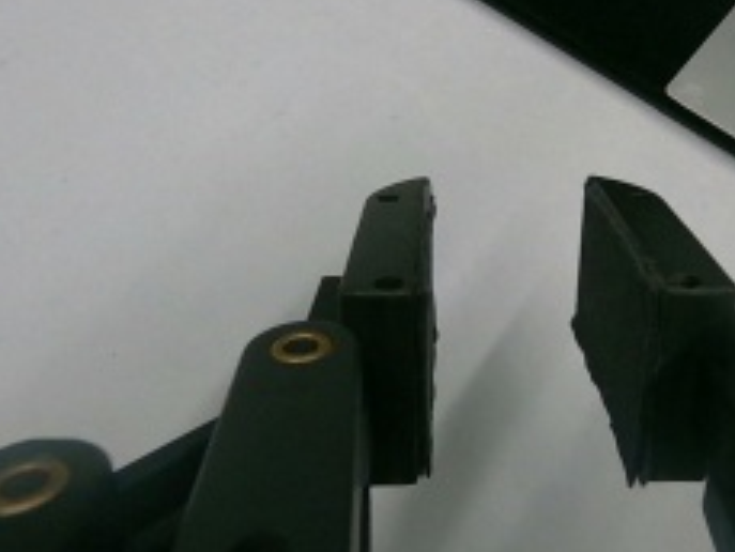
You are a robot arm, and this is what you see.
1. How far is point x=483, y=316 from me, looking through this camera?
13.7 cm.
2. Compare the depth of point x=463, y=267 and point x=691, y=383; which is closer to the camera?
Point x=691, y=383.
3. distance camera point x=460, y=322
13.6 cm.
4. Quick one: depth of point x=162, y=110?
16.3 cm.
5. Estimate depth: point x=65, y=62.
17.0 cm.
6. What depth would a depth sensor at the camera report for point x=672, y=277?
7.6 cm.
